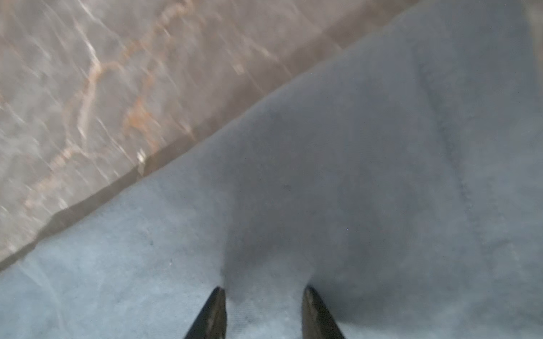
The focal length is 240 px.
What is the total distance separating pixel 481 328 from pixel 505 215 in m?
0.04

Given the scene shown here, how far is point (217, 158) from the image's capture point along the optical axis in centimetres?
9.3

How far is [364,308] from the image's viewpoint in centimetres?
9.1

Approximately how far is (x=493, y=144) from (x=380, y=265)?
4.9cm

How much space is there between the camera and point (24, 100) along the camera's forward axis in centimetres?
11.2

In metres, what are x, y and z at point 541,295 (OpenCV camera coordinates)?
(0.082, 0.036, 0.077)

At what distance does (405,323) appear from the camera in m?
0.09

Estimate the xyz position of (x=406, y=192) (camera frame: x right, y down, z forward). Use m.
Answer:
(0.044, 0.007, 0.080)

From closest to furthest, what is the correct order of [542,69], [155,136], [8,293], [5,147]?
[542,69], [155,136], [5,147], [8,293]

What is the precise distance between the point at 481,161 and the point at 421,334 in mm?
59

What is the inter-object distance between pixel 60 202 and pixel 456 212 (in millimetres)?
171

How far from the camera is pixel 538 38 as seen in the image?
0.07 m

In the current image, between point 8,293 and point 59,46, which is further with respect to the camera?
point 8,293

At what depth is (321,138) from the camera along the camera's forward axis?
0.271ft

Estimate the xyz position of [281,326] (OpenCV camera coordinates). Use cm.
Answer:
(0.4, 6.0, 10.0)

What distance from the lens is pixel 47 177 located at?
119 millimetres

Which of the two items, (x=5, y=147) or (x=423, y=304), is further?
(x=5, y=147)

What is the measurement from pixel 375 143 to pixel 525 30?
0.05 m

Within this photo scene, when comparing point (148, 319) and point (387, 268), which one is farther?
point (148, 319)

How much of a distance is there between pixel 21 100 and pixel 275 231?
0.445 ft

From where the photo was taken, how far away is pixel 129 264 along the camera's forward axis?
0.11 meters

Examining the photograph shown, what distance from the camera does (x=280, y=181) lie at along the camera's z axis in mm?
89

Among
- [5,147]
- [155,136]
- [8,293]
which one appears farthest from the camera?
[8,293]
